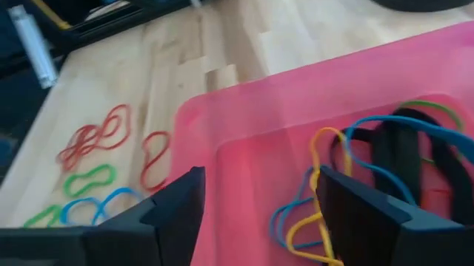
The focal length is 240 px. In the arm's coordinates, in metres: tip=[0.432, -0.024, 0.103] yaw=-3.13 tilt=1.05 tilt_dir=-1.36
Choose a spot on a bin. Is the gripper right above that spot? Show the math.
Bin: at (244, 184)
Spot straight below the gripper: (297, 237)
Offset right in the image ≈ -0.043 m
Offset up in the image ≈ 0.052 m
Image right, in the arm's axes = (cos(yaw), sin(yaw)) = (cos(-3.13), sin(-3.13)) = (-1.000, -0.012)
Image up, in the arm's axes = (-sin(yaw), cos(yaw)) = (0.012, -1.000)
Move = offset right × image right + offset up × image up = -0.043 × (-1.000, -0.012) + 0.052 × (0.012, -1.000) = (0.044, -0.051) m
Goal = tip + move = (0.432, -0.024) + (0.044, -0.051) = (0.476, -0.075) m
Distance to move = √(0.044² + (-0.051)²) = 0.067 m
Lined up (within 0.02 m)? 0.067 ≥ 0.02, so no
